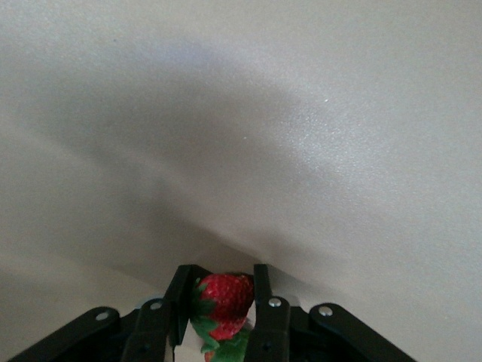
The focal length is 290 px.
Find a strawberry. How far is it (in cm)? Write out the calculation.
Position in the image: (223, 297)
Edge pixels: (222, 274), (222, 339)
Apparent span = 339 − 274 = 65 px
Physical span ≈ 3.0 cm
Depth = focal length × physical span ÷ apparent span = 290 × 3.0 ÷ 65 = 13.4 cm
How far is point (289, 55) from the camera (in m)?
0.137
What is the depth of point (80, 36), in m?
0.135
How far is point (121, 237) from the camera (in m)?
0.154
